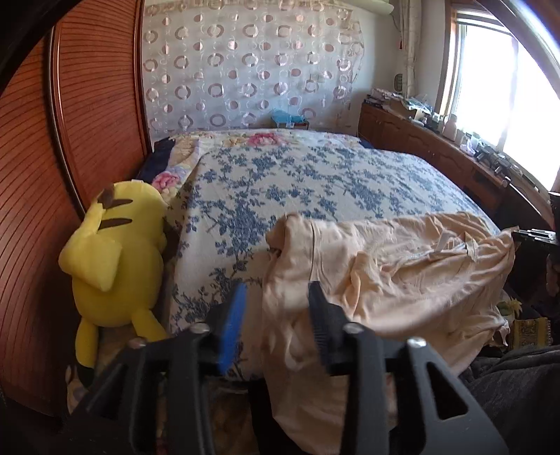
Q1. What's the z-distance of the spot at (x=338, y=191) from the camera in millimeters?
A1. 353

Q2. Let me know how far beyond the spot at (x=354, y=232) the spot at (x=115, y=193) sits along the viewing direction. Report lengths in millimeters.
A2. 166

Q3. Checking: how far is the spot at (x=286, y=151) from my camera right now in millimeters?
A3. 474

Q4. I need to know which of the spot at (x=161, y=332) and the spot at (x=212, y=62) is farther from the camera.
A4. spot at (x=212, y=62)

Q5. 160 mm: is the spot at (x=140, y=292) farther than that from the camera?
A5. yes

